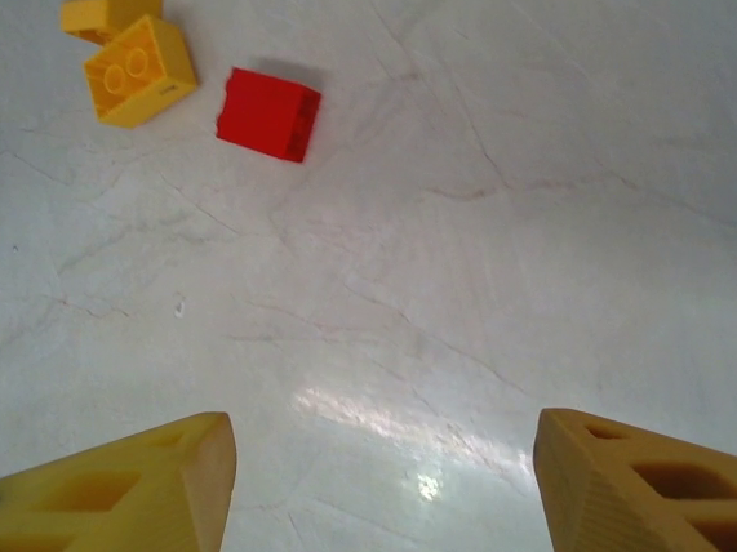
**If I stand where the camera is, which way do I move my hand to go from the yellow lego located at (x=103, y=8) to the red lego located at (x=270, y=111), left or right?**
Right

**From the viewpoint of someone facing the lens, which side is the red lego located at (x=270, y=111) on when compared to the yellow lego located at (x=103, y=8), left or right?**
Left

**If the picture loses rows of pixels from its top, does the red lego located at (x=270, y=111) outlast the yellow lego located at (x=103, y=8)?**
Yes

